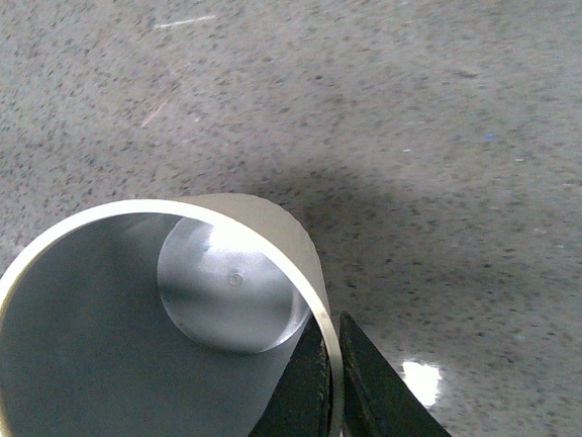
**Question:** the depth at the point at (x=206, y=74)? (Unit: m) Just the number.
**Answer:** 0.225

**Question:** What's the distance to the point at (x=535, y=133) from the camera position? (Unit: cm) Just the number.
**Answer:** 19.5

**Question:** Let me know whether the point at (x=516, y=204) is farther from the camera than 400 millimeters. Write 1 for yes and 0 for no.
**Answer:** 0

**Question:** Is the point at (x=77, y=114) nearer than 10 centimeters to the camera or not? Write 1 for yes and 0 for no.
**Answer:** 0

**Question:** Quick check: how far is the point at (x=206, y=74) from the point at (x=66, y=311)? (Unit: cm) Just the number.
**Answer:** 15.8

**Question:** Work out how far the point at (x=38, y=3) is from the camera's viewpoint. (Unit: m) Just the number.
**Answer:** 0.248

